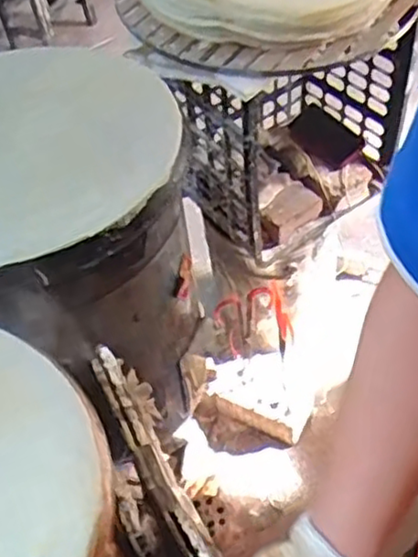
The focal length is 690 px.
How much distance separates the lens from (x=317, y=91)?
4.909 ft

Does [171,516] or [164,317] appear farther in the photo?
[164,317]

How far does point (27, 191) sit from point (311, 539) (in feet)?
1.574

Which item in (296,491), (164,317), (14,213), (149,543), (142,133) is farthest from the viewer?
(296,491)

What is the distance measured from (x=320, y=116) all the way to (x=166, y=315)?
0.770 meters

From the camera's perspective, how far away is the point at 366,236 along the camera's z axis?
188.5 centimetres

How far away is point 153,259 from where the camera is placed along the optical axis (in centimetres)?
83.9

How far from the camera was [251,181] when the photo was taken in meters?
1.167

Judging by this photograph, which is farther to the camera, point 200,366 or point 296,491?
point 296,491

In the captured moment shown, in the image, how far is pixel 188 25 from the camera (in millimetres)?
1019

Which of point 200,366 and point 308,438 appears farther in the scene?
point 308,438

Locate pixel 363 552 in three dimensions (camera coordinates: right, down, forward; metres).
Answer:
(0.088, 0.157, 0.387)

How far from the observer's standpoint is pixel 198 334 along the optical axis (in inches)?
40.59

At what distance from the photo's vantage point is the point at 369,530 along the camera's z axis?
390 mm

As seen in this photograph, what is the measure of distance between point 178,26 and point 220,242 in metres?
0.579

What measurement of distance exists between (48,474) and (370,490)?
0.262 meters

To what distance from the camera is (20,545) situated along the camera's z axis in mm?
501

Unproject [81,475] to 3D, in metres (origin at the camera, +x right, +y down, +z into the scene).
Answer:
(-0.097, 0.151, 0.537)

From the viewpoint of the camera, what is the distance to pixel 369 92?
4.525 ft

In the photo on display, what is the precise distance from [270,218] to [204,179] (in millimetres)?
157

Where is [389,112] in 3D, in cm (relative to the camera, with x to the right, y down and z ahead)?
(34.6, -31.9, 132.4)

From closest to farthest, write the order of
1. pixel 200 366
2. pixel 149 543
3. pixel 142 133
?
1. pixel 142 133
2. pixel 200 366
3. pixel 149 543

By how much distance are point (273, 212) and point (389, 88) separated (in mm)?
328
